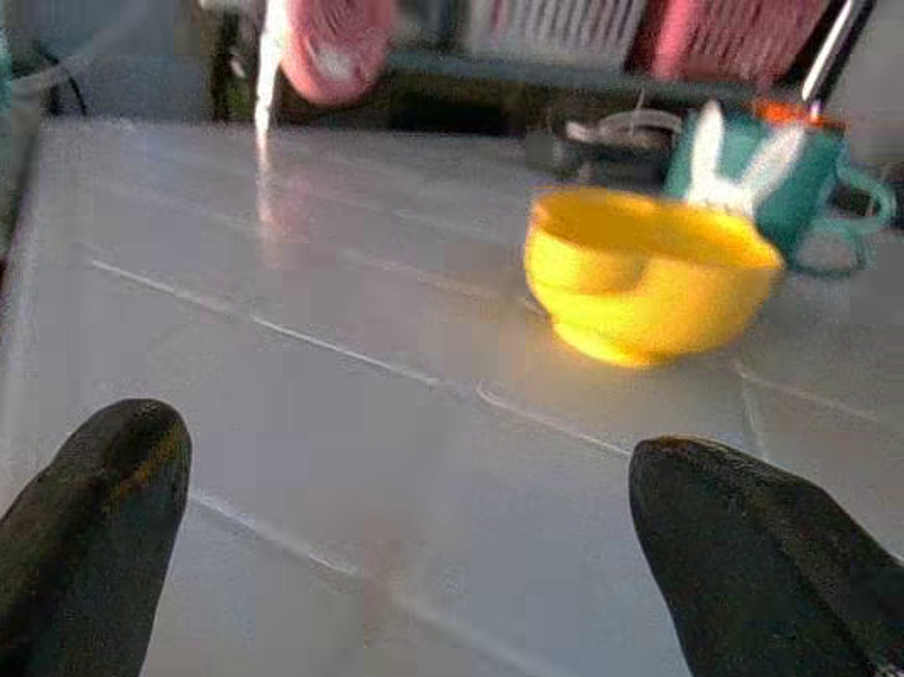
Compare the depth of the bowl near (642, 279) and the mug near (771, 173). Which is farther? -> mug
how wide would u say the bowl near (642, 279) is
In centimeters, please. -> 9.2
Estimate the distance that separates the mug near (771, 173) and the bowl near (642, 279). In centimeters, please. -> 13.6
